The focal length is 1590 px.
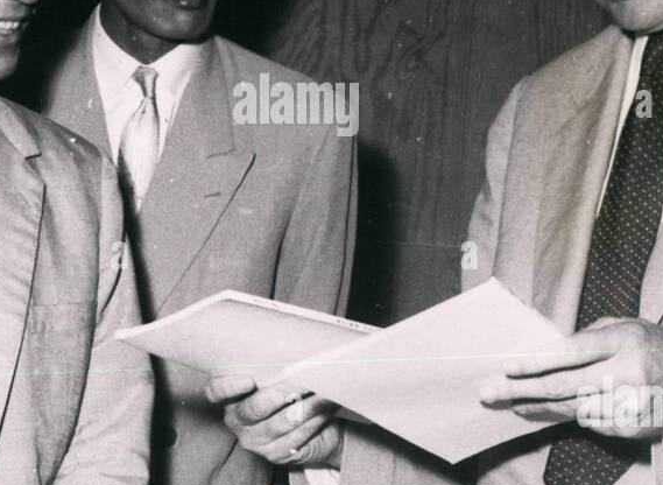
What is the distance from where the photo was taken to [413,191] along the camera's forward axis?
78.8 inches

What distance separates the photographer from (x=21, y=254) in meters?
1.87

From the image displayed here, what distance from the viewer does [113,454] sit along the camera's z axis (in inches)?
73.9

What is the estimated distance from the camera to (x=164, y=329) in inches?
67.5

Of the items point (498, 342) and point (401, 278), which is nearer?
point (498, 342)

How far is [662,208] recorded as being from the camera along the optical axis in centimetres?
188

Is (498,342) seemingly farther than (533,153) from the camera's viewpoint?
No

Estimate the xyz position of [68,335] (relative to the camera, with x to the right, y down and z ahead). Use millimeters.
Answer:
(-312, 110, 1883)

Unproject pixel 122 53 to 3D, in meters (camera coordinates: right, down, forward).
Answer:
(-0.26, -0.23, 1.95)

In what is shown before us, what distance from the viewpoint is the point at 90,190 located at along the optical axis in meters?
1.91

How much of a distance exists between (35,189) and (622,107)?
719 millimetres

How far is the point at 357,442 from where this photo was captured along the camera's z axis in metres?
1.91

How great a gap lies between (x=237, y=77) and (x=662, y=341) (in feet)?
2.00

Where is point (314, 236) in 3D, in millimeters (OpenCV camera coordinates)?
(-22, -8, 1971)

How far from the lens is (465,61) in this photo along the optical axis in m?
2.01

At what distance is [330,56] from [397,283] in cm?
30

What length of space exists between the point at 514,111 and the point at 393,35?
18cm

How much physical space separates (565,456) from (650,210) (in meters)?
0.31

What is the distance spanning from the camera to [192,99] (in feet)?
6.39

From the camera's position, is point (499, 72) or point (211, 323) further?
point (499, 72)

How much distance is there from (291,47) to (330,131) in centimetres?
12
